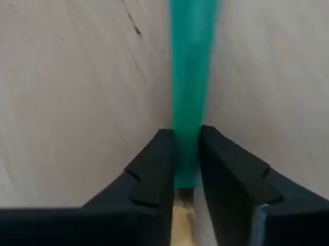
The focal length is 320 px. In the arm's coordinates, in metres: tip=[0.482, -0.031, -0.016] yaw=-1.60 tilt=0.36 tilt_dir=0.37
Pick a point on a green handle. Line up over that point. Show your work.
Green handle: pixel (189, 95)
Where the gripper would land: (188, 148)
Error right in the picture ≈ 0.001 m
Error up in the picture ≈ 0.019 m
Picture right, in the arm's axes = (cos(yaw), sin(yaw)) = (cos(-1.60), sin(-1.60)) = (-0.029, -1.000)
Picture up, in the arm's axes = (-sin(yaw), cos(yaw)) = (1.000, -0.029)
Move = error right * picture right + error up * picture up = 0.001 * (-0.029, -1.000) + 0.019 * (1.000, -0.029) = (0.019, -0.002) m
Target = tip + move = (0.482, -0.031) + (0.019, -0.002) = (0.501, -0.033) m
Distance to move = sqrt(0.019^2 + (-0.002)^2) = 0.019 m
Lined up to begin with (within 0.02 m)? 0.019 < 0.02, so yes
